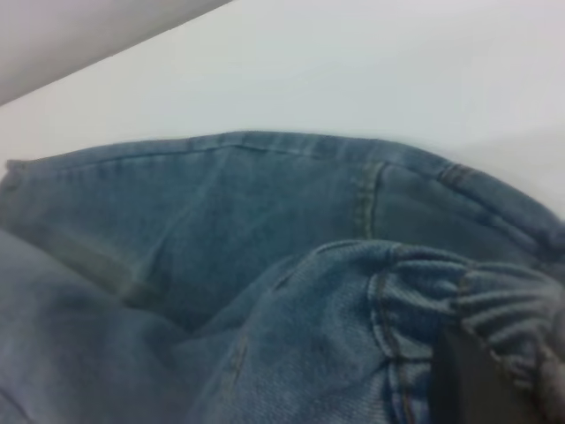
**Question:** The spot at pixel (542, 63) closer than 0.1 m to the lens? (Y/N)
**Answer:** N

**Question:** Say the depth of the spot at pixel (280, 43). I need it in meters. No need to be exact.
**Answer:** 0.38

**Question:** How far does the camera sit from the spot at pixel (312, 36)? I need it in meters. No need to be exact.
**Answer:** 0.36

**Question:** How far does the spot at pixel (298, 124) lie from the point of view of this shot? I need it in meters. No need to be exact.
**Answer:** 0.35

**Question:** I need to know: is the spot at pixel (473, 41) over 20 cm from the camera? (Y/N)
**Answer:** Y

